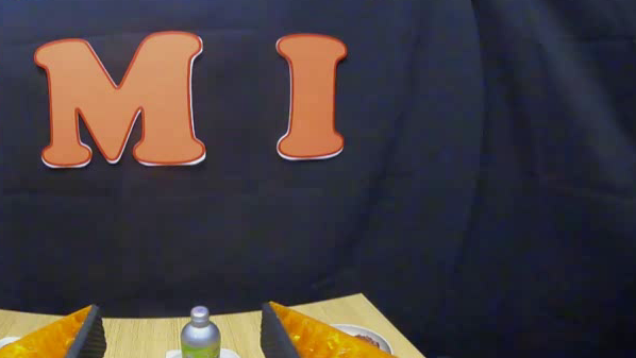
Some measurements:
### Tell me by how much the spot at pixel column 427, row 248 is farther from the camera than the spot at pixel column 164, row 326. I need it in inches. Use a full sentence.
The additional distance from the camera to the spot at pixel column 427, row 248, beyond the spot at pixel column 164, row 326, is 13.2 inches.

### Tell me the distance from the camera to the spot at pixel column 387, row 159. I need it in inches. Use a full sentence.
The camera is separated from the spot at pixel column 387, row 159 by 33.5 inches.

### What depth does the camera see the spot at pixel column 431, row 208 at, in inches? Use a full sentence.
The camera is separated from the spot at pixel column 431, row 208 by 36.8 inches.

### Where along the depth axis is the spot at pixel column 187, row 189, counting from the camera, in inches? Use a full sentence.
By my estimate, the spot at pixel column 187, row 189 is 27.4 inches from the camera.

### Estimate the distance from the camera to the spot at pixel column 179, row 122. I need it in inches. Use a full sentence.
Measured from the camera, the spot at pixel column 179, row 122 is 25.6 inches away.

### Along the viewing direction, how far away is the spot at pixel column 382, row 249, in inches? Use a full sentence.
In this image, the depth of the spot at pixel column 382, row 249 is roughly 36.0 inches.

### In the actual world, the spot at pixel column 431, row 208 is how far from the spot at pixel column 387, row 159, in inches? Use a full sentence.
distance from the spot at pixel column 431, row 208 to the spot at pixel column 387, row 159 is roughly 8.8 inches

